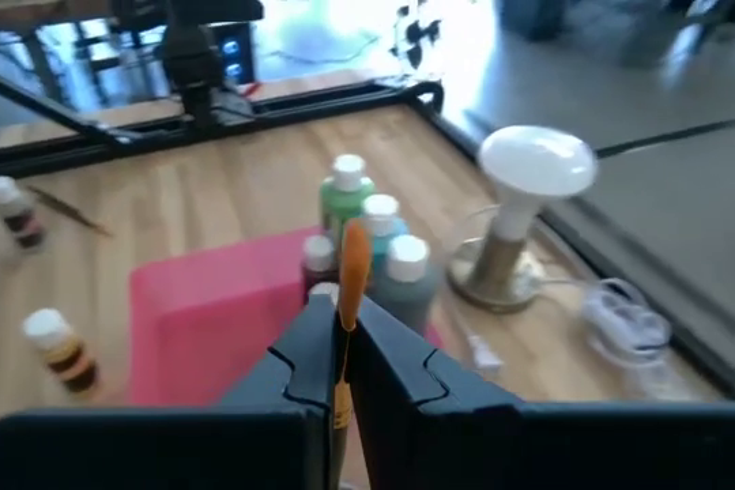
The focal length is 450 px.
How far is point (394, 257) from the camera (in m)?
0.304
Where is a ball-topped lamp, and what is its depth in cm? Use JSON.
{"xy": [536, 162], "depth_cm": 37.1}
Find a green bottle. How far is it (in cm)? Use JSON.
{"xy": [346, 188], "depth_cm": 38.7}
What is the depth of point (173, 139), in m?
0.718
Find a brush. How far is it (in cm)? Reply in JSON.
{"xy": [51, 202], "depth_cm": 62.5}
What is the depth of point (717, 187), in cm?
194.8
